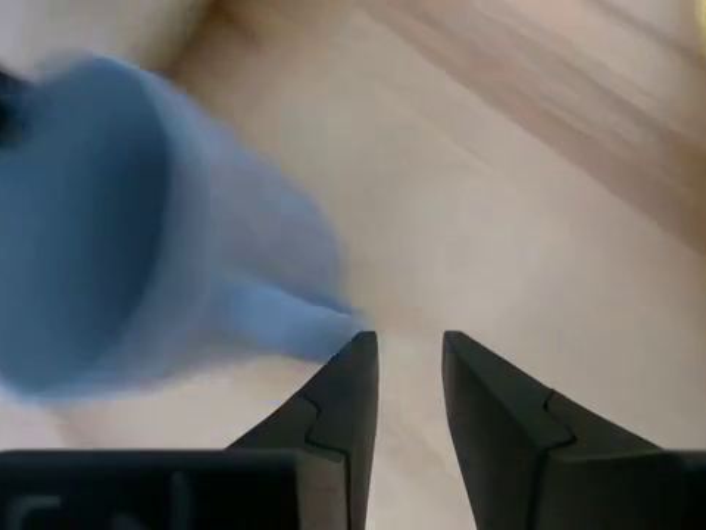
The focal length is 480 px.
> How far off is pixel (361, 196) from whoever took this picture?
around 7.8 inches
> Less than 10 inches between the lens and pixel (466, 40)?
yes
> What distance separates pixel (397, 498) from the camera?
around 7.0 inches
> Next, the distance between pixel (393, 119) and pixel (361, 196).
around 1.3 inches
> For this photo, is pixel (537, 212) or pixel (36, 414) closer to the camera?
pixel (537, 212)
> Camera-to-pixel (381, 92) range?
around 7.9 inches
